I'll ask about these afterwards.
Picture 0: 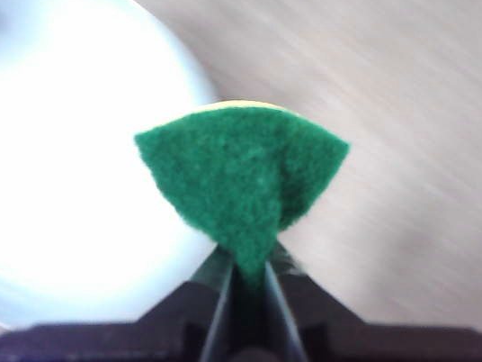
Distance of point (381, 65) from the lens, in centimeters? 38.1
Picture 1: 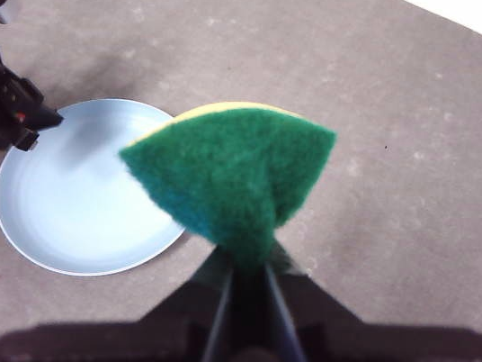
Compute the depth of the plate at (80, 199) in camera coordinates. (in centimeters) 41.5
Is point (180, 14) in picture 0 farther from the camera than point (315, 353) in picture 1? yes
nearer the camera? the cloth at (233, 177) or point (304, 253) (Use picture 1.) cloth at (233, 177)
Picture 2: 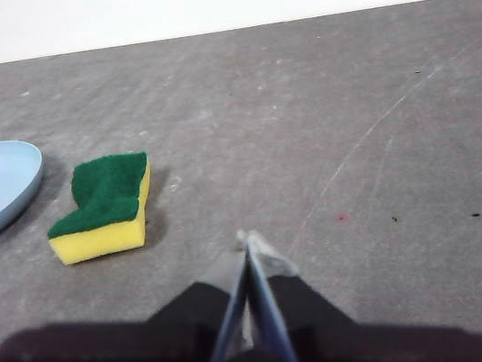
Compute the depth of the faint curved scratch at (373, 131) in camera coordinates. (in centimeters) 38.1
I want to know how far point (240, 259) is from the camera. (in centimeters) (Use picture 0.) 11.8
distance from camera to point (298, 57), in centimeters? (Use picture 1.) 54.8
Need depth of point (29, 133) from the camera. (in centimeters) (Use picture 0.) 29.4
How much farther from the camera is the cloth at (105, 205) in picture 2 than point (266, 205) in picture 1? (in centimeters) 20.8
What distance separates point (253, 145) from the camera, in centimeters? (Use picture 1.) 10.3
